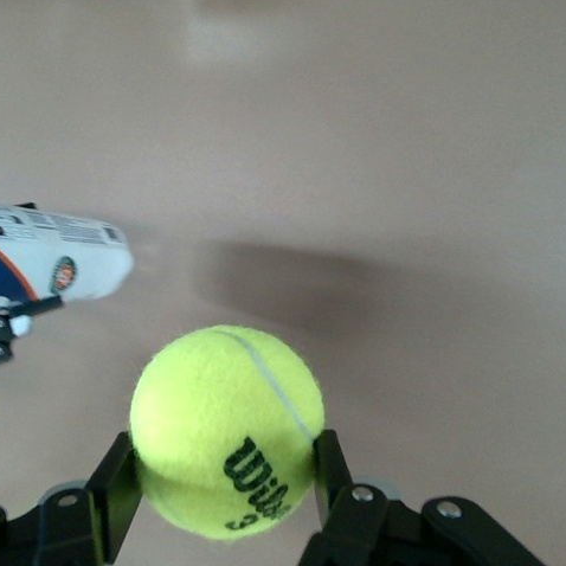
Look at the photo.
Could you tell me whether the fuzzy yellow-green tennis ball @ column 226, row 417 would fit into a gap 13 cm wide? (yes/no) Answer: Yes.
Looking at this photo, what's the depth of the fuzzy yellow-green tennis ball @ column 226, row 417, in cm? Answer: 12.2 cm.
